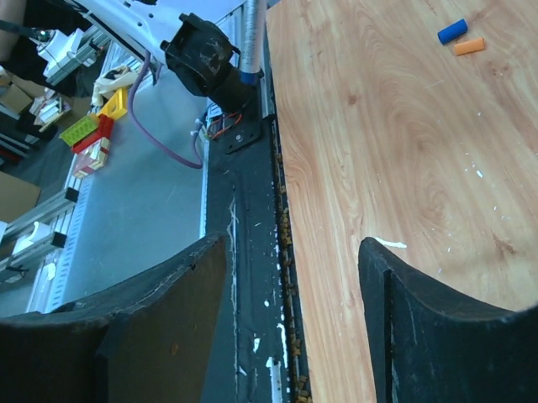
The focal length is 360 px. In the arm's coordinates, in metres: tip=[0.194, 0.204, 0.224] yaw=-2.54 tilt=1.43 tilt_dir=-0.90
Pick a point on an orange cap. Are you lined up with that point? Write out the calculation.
Orange cap: pixel (473, 45)
Spot straight below the gripper: (418, 330)
Gap right in the image ≈ 0.112 m
Gap up in the image ≈ 0.291 m
Image right, in the arm's axes = (cos(yaw), sin(yaw)) = (cos(-2.54), sin(-2.54)) = (-0.824, -0.566)
Image up, in the arm's axes = (-sin(yaw), cos(yaw)) = (0.566, -0.824)
Move = gap right × image right + gap up × image up = 0.112 × (-0.824, -0.566) + 0.291 × (0.566, -0.824) = (0.072, -0.303) m
Target = tip + move = (0.194, 0.204) + (0.072, -0.303) = (0.266, -0.099) m
Length of the move = √(0.072² + (-0.303)²) = 0.311 m
Lined up (within 0.02 m)? 0.311 ≥ 0.02, so no
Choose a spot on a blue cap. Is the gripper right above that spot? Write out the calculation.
Blue cap: pixel (451, 33)
Spot straight below the gripper: (418, 330)
Gap right in the image ≈ 0.096 m
Gap up in the image ≈ 0.320 m
Image right, in the arm's axes = (cos(yaw), sin(yaw)) = (cos(-2.54), sin(-2.54)) = (-0.824, -0.566)
Image up, in the arm's axes = (-sin(yaw), cos(yaw)) = (0.566, -0.824)
Move = gap right × image right + gap up × image up = 0.096 × (-0.824, -0.566) + 0.320 × (0.566, -0.824) = (0.102, -0.318) m
Target = tip + move = (0.194, 0.204) + (0.102, -0.318) = (0.296, -0.114) m
Length of the move = √(0.102² + (-0.318)²) = 0.334 m
Lined up (within 0.02 m)? 0.334 ≥ 0.02, so no
